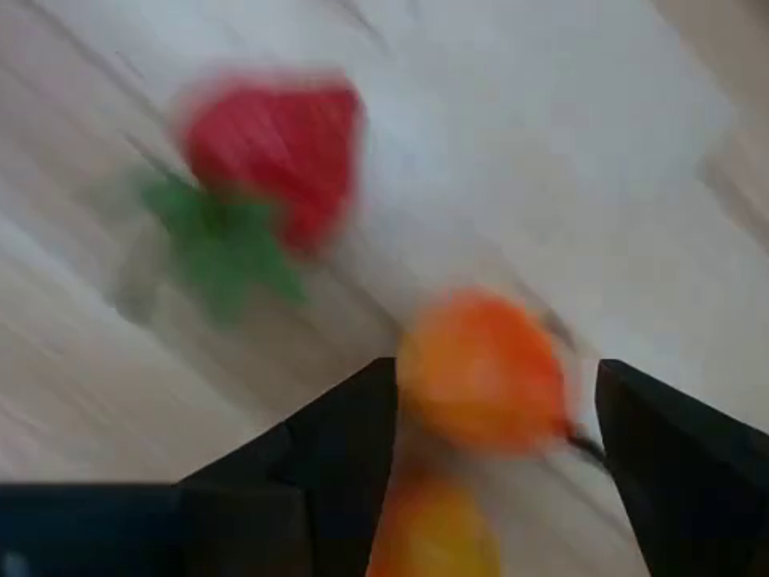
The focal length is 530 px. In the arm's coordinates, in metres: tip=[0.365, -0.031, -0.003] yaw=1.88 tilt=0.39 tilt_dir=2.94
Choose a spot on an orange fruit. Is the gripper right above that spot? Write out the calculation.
Orange fruit: at (481, 372)
Spot straight below the gripper: (501, 381)
Offset right in the image ~ -0.005 m
Offset up in the image ~ 0.003 m
Image right, in the arm's axes = (cos(yaw), sin(yaw)) = (cos(1.88), sin(1.88)) = (-0.304, 0.953)
Image up, in the arm's axes = (-sin(yaw), cos(yaw)) = (-0.953, -0.304)
Move = offset right * image right + offset up * image up = -0.005 * (-0.304, 0.953) + 0.003 * (-0.953, -0.304) = (-0.001, -0.006) m
New position = tip + move = (0.365, -0.031) + (-0.001, -0.006) = (0.364, -0.037) m
Distance to move = sqrt((-0.001)**2 + (-0.006)**2) = 0.006 m
Lined up (within 0.02 m)? 0.006 < 0.02, so yes
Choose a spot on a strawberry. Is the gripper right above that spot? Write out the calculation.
Strawberry: at (281, 141)
Spot straight below the gripper: (501, 381)
Offset right in the image ~ -0.044 m
Offset up in the image ~ 0.047 m
Image right, in the arm's axes = (cos(yaw), sin(yaw)) = (cos(1.88), sin(1.88)) = (-0.304, 0.953)
Image up, in the arm's axes = (-sin(yaw), cos(yaw)) = (-0.953, -0.304)
Move = offset right * image right + offset up * image up = -0.044 * (-0.304, 0.953) + 0.047 * (-0.953, -0.304) = (-0.031, -0.056) m
New position = tip + move = (0.365, -0.031) + (-0.031, -0.056) = (0.334, -0.087) m
Distance to move = sqrt((-0.031)**2 + (-0.056)**2) = 0.064 m
Lined up (within 0.02 m)? 0.064 >= 0.02, so no
